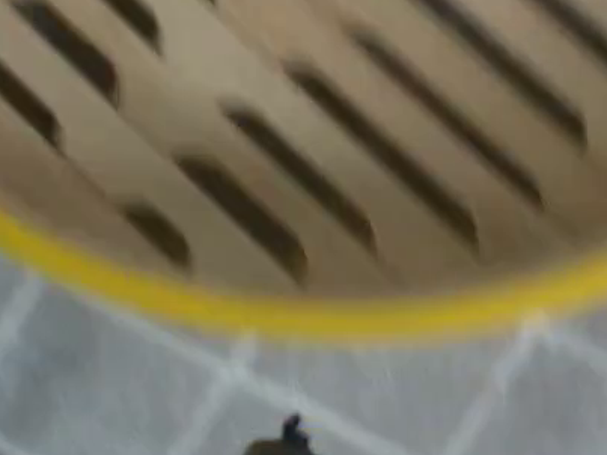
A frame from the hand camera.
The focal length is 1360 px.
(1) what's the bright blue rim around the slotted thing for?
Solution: the rim is actually yellow, not blue, and it runs round the edge of the slotted base.
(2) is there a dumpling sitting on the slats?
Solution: no, there's nothing sitting on the slats in view.
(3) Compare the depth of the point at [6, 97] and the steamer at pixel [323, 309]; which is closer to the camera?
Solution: steamer at pixel [323, 309]
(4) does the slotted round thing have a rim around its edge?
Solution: yes, it does
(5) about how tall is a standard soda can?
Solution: a standard 12 oz soda can is about 12 cm tall.
